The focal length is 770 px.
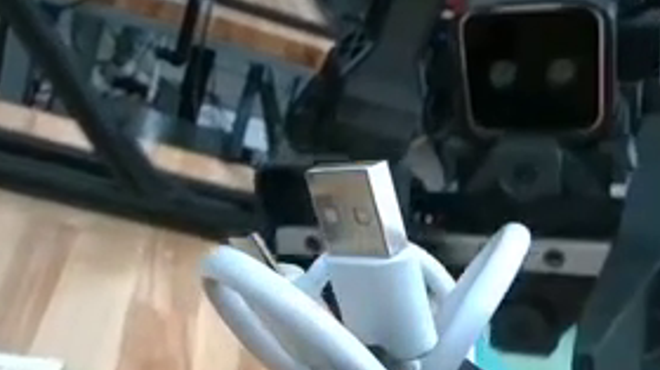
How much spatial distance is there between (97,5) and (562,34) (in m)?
1.415

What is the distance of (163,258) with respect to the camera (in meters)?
0.549

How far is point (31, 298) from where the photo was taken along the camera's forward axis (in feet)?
1.471

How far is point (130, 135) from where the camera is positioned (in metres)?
0.583

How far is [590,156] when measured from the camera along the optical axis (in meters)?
0.240

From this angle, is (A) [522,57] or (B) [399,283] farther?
(A) [522,57]

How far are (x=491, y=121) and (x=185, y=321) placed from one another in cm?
29.1

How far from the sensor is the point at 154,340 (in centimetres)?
44.9

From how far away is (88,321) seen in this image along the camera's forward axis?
446 mm

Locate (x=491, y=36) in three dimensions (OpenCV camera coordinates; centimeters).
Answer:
(4.9, -4.5, 23.8)

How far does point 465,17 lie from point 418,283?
15.9 centimetres

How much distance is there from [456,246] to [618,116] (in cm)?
6.3

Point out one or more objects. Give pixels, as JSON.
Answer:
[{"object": "USB plug", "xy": [394, 349]}]

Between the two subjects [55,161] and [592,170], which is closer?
[592,170]

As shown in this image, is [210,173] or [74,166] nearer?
[74,166]

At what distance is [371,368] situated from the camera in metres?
0.085

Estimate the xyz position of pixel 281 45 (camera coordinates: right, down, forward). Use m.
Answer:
(-0.096, -0.277, 1.586)

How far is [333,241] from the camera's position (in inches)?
3.92
